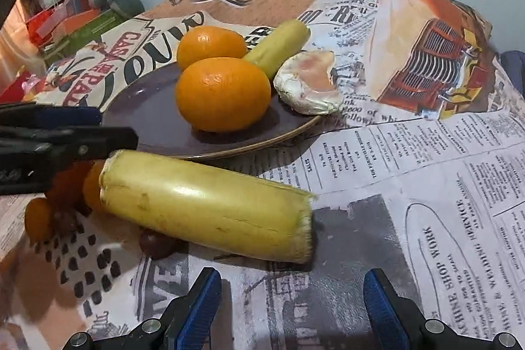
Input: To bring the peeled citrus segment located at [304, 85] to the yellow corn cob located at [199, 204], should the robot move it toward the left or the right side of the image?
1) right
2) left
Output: 2
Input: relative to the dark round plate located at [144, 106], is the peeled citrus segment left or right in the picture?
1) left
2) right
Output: 2
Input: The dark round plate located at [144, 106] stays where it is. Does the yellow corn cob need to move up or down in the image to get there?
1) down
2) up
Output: 2
